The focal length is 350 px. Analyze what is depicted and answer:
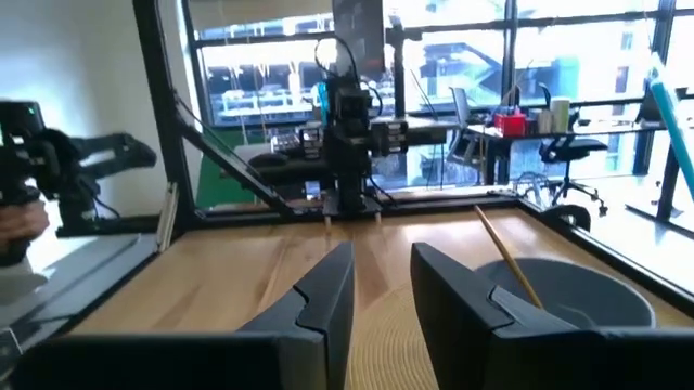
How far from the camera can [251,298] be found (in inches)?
19.07

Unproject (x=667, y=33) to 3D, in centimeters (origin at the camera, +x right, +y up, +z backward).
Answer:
(255.2, 133.2, -284.3)

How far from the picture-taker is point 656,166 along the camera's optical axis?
11.627ft

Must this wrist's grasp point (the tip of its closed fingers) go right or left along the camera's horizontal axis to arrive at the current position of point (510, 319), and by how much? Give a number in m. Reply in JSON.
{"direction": "right", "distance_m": 0.017}

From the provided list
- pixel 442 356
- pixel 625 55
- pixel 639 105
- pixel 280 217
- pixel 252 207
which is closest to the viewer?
pixel 442 356

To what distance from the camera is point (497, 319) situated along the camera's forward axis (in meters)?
0.062

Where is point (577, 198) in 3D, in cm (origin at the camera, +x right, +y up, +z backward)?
(215.5, -1.9, -336.3)

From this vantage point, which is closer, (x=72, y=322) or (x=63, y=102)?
(x=72, y=322)

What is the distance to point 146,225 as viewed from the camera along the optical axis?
77.6cm

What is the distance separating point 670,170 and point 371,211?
3255 mm

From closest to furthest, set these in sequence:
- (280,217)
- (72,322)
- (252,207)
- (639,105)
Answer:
(72,322)
(280,217)
(252,207)
(639,105)

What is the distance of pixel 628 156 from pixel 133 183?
199.09 inches

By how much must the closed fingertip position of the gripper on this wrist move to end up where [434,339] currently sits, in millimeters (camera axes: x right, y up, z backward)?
(9, -16, 24)

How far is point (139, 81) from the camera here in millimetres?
3298

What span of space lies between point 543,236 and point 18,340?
0.741 m

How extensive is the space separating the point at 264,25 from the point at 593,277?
3.923 metres

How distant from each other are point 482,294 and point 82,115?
11.891 feet

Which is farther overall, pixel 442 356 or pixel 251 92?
pixel 251 92

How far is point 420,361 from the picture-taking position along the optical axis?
349 millimetres

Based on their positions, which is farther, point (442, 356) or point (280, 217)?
point (280, 217)

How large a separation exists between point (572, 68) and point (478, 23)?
1.048 metres

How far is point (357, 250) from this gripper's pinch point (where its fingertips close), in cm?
51.4

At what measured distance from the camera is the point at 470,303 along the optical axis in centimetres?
6.7

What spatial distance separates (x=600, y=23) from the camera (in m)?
3.352

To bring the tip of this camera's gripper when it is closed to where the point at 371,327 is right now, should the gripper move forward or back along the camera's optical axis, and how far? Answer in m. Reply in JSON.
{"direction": "forward", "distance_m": 0.295}

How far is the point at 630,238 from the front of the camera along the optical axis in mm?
2581

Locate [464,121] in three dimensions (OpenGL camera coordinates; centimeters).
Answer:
(108.0, 72.6, -340.8)
